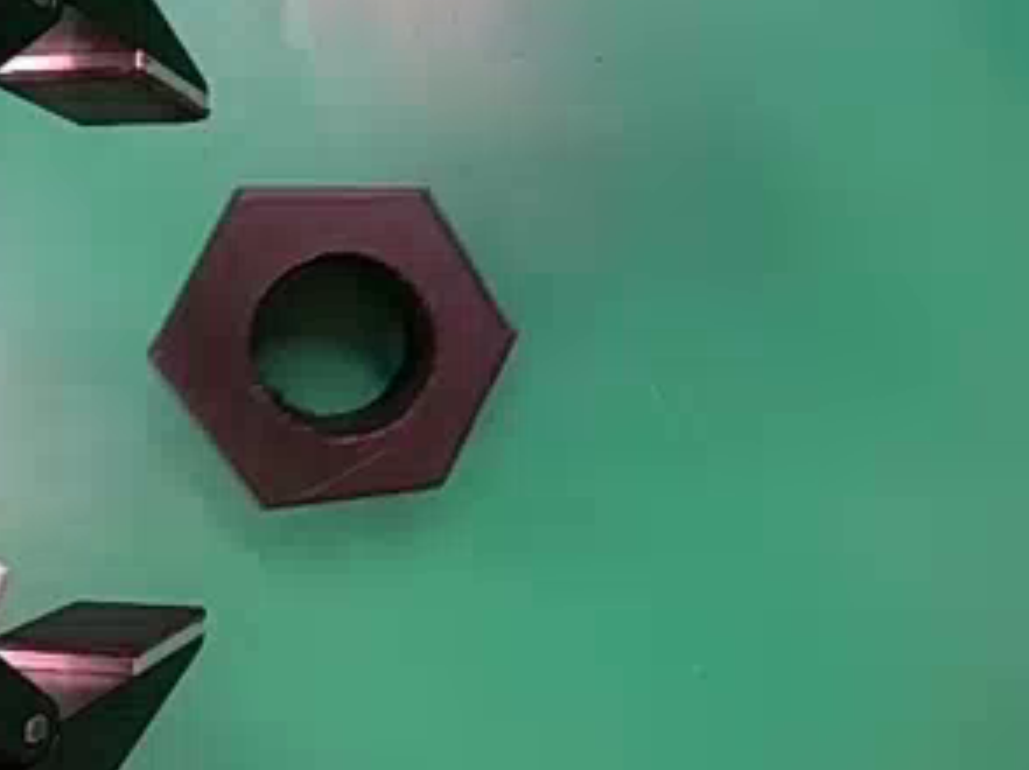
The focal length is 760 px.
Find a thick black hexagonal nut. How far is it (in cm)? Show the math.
Location: (386, 449)
Endpoints: (256, 491), (419, 190)
Span in pixels = sqrt((419 - 256)**2 + (491 - 190)**2) = 342 px
Physical span ~ 9.3 cm
Depth = focal length * physical span / span in pixels = 760 * 9.3 / 342 = 20.7 cm
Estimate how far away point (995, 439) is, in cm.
36.6
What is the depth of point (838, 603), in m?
0.339
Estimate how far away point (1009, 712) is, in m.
0.385
